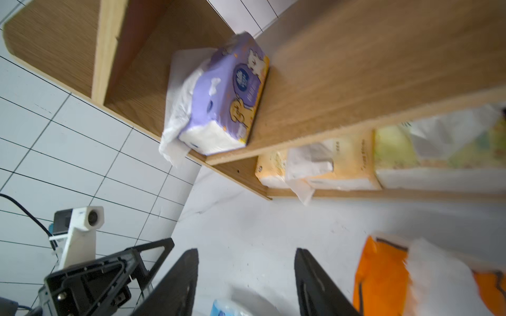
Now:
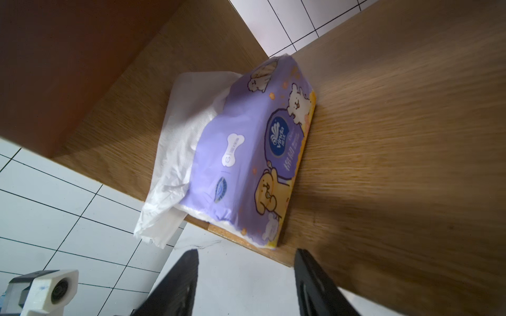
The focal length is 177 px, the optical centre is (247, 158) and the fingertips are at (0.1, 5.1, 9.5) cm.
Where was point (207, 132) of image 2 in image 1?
[198, 81]
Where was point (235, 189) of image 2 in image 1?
[217, 104]
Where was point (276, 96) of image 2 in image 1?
[238, 55]
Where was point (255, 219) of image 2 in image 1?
[231, 123]
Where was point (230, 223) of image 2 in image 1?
[216, 121]
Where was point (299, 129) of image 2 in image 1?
[256, 78]
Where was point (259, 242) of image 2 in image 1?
[235, 138]
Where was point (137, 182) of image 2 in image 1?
[155, 124]
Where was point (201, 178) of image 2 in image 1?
[198, 107]
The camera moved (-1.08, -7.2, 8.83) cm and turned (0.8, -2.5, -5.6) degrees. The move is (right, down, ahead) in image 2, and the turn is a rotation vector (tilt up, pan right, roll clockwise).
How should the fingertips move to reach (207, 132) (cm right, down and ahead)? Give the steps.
In image 1: (198, 81)
Lens distortion: small, but non-square pixels can throw off triangulation
Depth ≈ 13.6 cm
Right of the camera ≈ -3.1 cm
Down from the camera ≈ -1.8 cm
Offset = (right, down, depth) − fingertips = (-3.1, -1.8, 13.6) − (0.1, 5.1, 9.5) = (-3.2, -6.9, 4.1) cm
Between the fingers? no
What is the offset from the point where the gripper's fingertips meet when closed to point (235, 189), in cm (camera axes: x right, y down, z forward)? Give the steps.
In image 1: (217, 104)
Lens distortion: small, but non-square pixels can throw off triangulation
Depth ≈ 10.4 cm
Right of the camera = (x − centre x) × depth / focal length = (235 − 247) × 10.4 / 177 = -0.7 cm
Down from the camera = (y − centre y) × depth / focal length = (189 − 158) × 10.4 / 177 = 1.8 cm
Offset = (right, down, depth) − fingertips = (-0.7, 1.8, 10.4) − (0.1, 5.1, 9.5) = (-0.8, -3.3, 0.9) cm
Between the fingers? no
